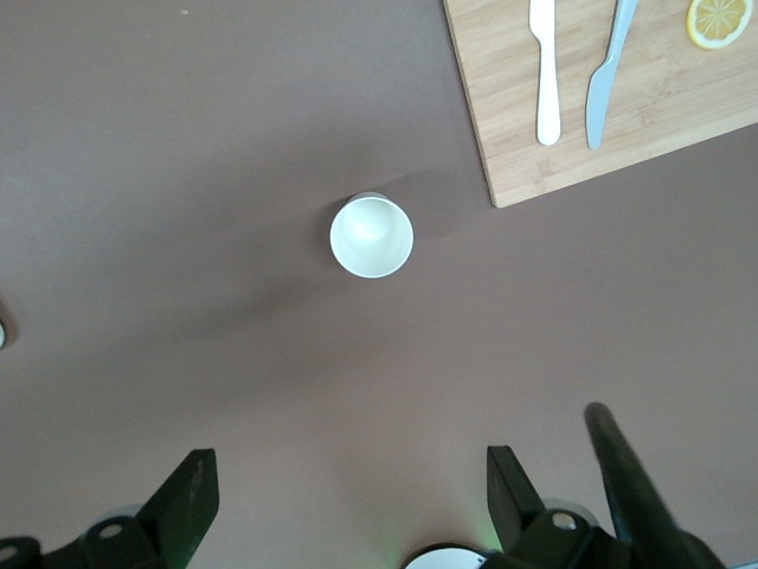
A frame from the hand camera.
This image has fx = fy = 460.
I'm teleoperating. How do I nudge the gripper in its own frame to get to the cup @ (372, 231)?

right by 0.5 centimetres / up by 7.9 centimetres / forward by 31.4 centimetres

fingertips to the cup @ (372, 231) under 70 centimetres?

yes

